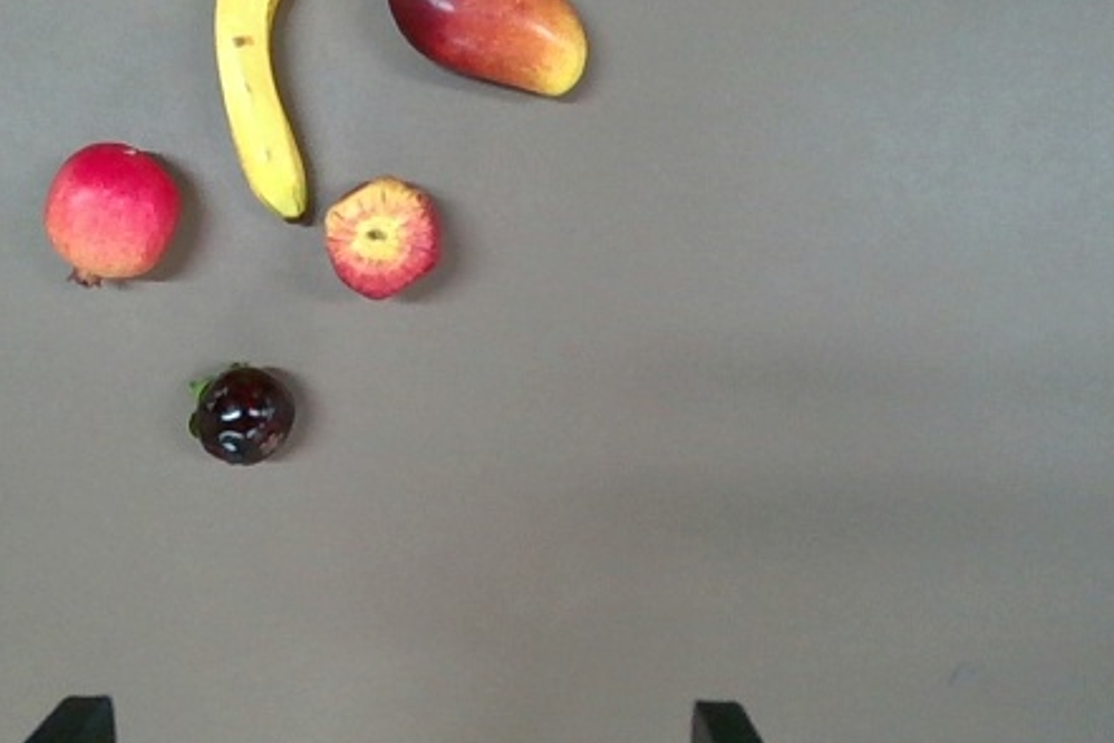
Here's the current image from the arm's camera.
(1) The apple less wide than 9 centimetres?
Solution: yes
(2) Tell me the distance from the viewpoint to the banana. Answer in a sentence.
Solution: As far as I can tell, the banana is 56.8 centimetres from the camera.
